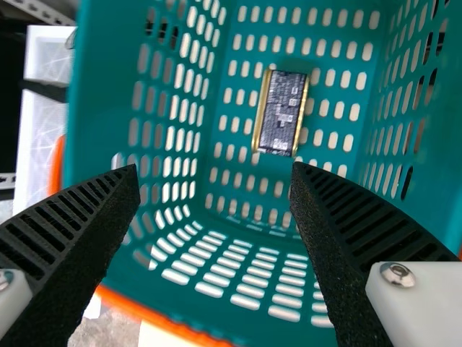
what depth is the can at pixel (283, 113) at 31.4 centimeters
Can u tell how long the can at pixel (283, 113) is 9.2 centimeters
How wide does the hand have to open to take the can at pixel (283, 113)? 5.1 centimeters
